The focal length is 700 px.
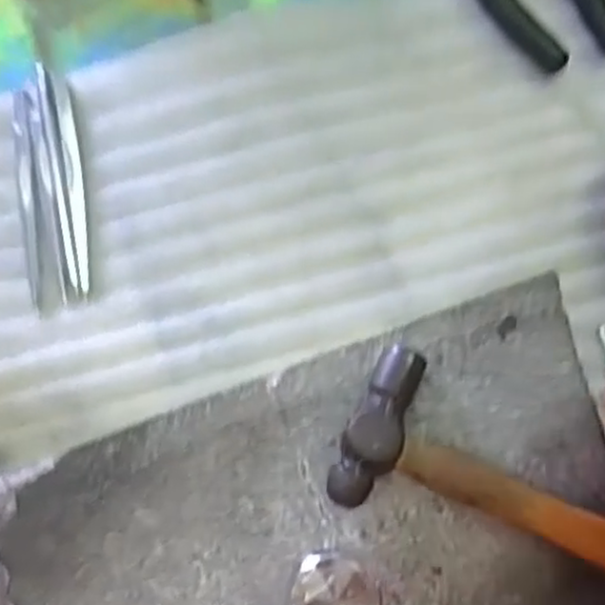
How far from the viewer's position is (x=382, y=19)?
375mm

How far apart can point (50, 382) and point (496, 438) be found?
0.20 metres

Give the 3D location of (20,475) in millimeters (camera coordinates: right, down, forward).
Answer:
(-112, 71, 275)

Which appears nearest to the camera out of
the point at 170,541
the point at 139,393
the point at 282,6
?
the point at 170,541

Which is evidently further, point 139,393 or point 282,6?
point 282,6

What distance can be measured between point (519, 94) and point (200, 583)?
0.924ft

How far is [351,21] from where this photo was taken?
14.73 inches

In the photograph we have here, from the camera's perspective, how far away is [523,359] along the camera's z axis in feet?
0.94

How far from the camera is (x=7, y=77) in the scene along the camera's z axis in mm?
356

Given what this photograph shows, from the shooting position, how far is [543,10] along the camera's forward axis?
1.237 feet

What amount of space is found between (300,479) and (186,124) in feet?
0.60

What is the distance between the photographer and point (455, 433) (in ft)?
0.92

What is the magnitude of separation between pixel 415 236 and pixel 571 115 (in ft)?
0.33

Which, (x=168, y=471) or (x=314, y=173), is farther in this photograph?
(x=314, y=173)

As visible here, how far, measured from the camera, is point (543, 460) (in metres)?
0.28

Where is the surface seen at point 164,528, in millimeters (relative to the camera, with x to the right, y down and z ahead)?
(-54, 90, 268)

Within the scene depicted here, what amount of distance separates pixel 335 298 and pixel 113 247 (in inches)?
4.26

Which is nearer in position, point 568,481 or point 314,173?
point 568,481

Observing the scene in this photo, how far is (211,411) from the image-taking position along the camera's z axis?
277 millimetres

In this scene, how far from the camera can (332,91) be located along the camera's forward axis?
0.37 m

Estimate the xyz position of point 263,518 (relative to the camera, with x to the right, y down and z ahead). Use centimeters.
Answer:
(-1.5, 8.7, 27.0)

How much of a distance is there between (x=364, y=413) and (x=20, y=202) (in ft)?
0.64

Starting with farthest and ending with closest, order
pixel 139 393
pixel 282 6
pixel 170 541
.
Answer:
pixel 282 6 → pixel 139 393 → pixel 170 541
